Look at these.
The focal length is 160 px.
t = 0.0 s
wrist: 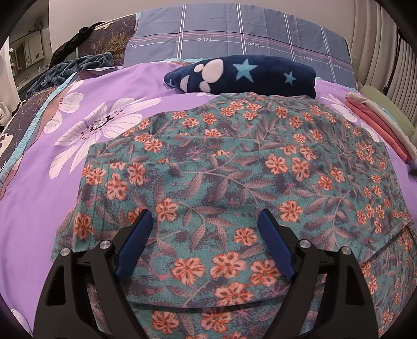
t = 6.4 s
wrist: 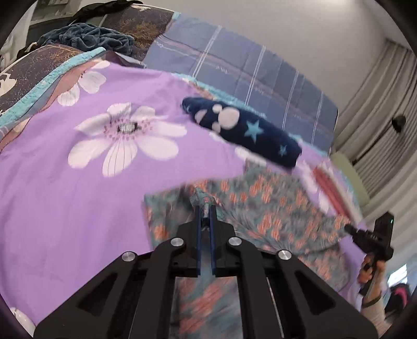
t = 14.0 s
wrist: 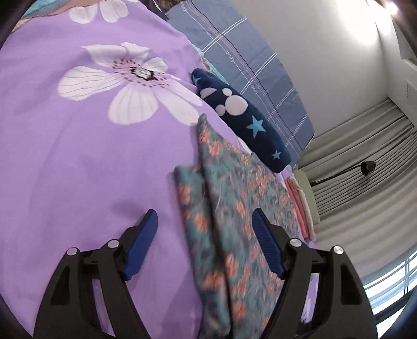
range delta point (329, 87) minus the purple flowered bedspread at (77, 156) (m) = 0.917
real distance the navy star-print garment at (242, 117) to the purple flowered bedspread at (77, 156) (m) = 0.383
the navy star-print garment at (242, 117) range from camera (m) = 0.399
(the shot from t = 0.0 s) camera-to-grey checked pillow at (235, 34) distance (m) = 0.586
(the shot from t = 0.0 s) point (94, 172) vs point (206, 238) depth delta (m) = 0.026
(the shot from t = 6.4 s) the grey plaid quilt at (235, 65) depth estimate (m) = 0.740
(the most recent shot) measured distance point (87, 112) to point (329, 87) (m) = 1.676
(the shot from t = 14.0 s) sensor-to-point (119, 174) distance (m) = 0.107
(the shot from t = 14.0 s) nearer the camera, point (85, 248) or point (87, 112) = point (85, 248)
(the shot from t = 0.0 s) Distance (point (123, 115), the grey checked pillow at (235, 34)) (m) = 0.735
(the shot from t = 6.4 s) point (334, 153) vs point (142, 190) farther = point (334, 153)
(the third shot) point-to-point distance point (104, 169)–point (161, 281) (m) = 0.088
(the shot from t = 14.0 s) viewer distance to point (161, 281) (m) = 0.084
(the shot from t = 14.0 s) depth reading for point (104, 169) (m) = 0.101
